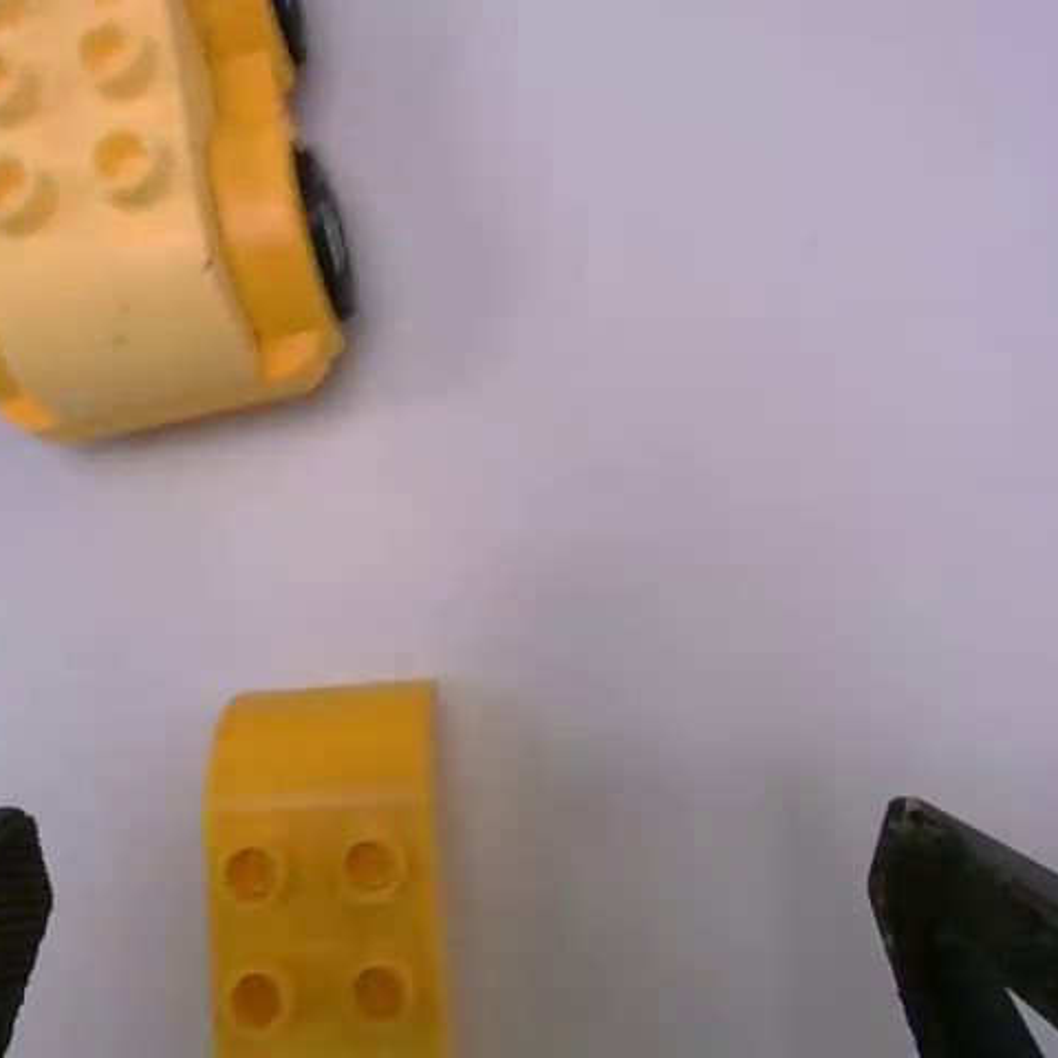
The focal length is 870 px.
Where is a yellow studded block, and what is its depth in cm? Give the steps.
Position in the image: (318, 805)
Endpoints: (211, 882), (437, 869)
Size in pixels = sqrt((437 - 211)^2 + (882 - 869)^2) = 226 px
Physical size ≈ 2.9 cm
Depth = focal length * physical size / size in pixels = 870 * 2.9 / 226 = 11.2 cm
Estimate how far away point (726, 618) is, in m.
0.136
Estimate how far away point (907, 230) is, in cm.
14.4
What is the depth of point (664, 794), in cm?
13.3
